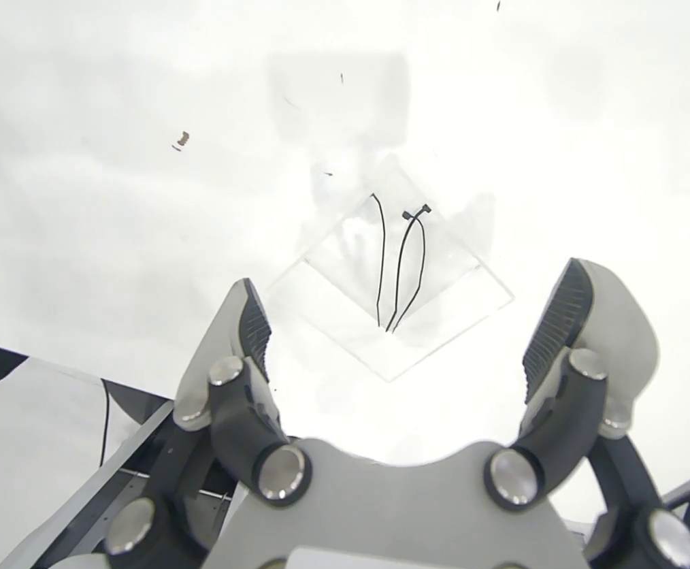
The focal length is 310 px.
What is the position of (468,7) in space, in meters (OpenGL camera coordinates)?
(0.054, 0.123, -0.116)

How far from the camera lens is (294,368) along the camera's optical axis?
0.251 meters

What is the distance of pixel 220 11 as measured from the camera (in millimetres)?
137

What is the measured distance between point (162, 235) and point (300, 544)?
193 mm

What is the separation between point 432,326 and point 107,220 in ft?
0.688

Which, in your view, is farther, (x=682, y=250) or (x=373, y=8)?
(x=682, y=250)

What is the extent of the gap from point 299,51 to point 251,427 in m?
0.154

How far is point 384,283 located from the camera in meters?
0.198

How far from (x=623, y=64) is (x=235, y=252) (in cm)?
23.2

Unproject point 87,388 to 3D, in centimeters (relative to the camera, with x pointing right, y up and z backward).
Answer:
(-95.0, -38.1, -140.3)

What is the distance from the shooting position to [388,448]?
0.291 metres

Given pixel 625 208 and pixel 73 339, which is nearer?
pixel 625 208

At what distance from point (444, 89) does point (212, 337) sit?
14.5 cm

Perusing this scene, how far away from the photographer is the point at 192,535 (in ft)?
0.240

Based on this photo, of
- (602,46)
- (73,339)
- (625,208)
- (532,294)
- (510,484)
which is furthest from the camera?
(73,339)

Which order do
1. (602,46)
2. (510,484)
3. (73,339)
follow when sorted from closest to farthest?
(510,484) < (602,46) < (73,339)

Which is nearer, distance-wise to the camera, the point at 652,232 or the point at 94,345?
the point at 652,232

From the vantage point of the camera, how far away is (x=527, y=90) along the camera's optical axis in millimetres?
127

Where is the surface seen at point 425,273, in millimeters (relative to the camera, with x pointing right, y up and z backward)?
(53, 7, -189)

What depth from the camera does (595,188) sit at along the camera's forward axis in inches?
5.65

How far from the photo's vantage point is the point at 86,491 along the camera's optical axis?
54.4cm

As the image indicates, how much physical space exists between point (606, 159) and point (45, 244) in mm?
331

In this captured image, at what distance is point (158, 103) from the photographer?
16.3 centimetres
